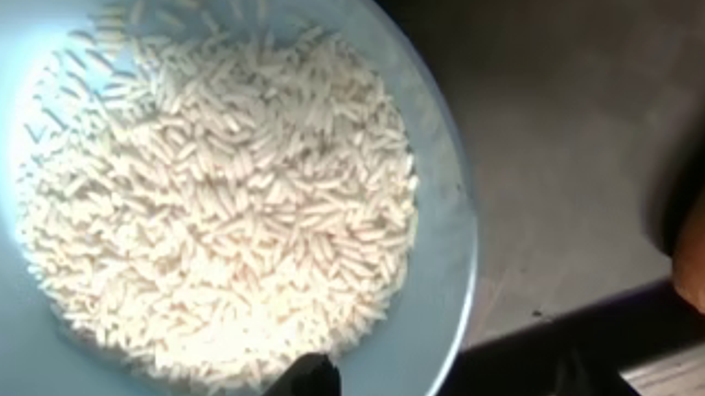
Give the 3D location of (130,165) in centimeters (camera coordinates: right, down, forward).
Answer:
(-4.6, -0.7, 15.7)

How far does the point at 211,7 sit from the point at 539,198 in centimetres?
8.7

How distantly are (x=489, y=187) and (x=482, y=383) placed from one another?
5.0 centimetres

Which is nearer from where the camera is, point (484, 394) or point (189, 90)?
point (189, 90)

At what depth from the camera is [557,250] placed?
17.4cm

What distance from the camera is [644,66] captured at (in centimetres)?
15.7

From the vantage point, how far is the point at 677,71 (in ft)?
0.51

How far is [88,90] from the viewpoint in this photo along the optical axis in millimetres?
154

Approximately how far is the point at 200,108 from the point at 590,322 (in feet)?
0.35

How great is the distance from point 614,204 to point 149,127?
0.355 feet

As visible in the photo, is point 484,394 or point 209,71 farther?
point 484,394

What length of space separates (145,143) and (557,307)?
0.11 metres

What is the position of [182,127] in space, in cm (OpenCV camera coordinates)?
(-3.5, -1.5, 15.3)

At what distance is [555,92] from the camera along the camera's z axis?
0.527 feet

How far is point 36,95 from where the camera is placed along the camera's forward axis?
0.15 meters

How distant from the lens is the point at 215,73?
0.485 feet

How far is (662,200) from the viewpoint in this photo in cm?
16.7

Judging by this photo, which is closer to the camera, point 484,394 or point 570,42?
point 570,42

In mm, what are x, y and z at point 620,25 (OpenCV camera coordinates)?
(61, -39, 154)

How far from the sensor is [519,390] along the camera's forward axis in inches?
6.89
